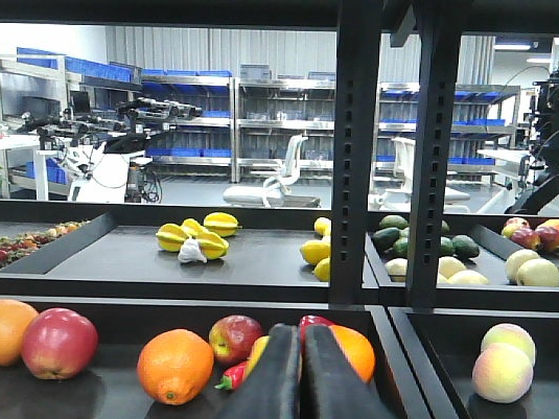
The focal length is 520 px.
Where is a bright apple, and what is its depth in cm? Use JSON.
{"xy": [60, 342], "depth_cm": 68.5}
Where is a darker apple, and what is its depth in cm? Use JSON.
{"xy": [234, 333], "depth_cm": 73.4}
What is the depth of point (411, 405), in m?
0.556
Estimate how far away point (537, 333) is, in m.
0.807
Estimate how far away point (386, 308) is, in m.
0.916
